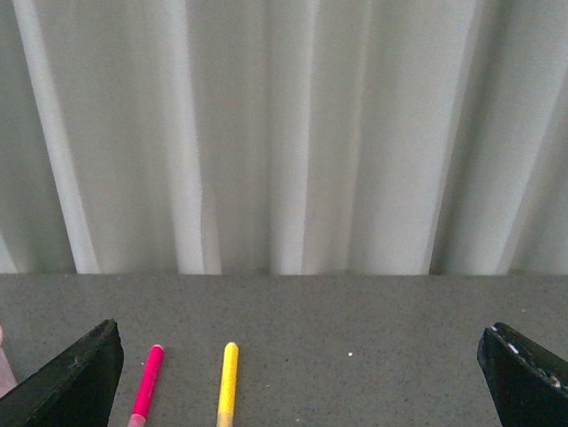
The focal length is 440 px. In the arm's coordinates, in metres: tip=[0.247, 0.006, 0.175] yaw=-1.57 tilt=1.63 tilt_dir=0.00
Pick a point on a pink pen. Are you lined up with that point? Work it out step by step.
Pink pen: at (142, 406)
Where the gripper would land if lowered straight down: below the image
Error right in the image ≈ -0.130 m
Error up in the image ≈ 0.227 m
Image right, in the arm's axes = (cos(yaw), sin(yaw)) = (cos(-1.57), sin(-1.57)) = (0.001, -1.000)
Image up, in the arm's axes = (-sin(yaw), cos(yaw)) = (1.000, 0.001)
Move = error right · image right + error up · image up = -0.130 · (0.001, -1.000) + 0.227 · (1.000, 0.001) = (0.227, 0.130) m
Goal = tip + move = (0.247, 0.006) + (0.227, 0.130) = (0.474, 0.136) m
Distance to move = √(0.227² + 0.130²) = 0.262 m
Lined up (within 0.02 m)? 0.262 ≥ 0.02, so no
